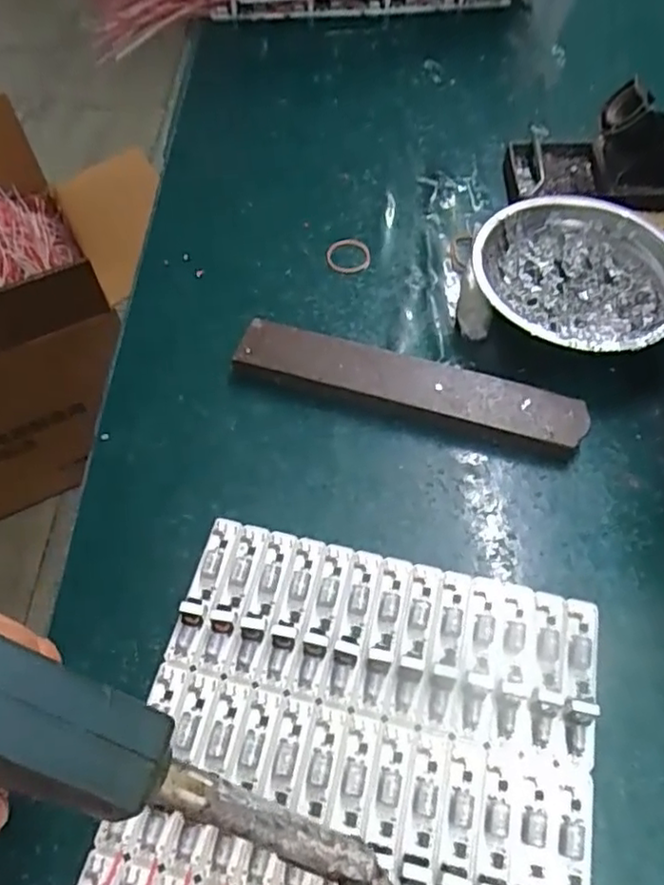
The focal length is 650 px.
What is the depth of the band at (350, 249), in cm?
45.2
